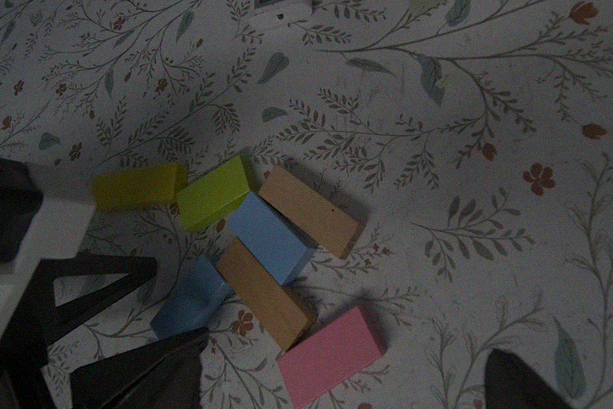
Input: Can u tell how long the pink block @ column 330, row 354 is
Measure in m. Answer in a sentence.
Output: I'd say 0.064 metres.
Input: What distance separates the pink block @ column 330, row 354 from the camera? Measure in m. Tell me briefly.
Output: Estimated at 0.211 metres.
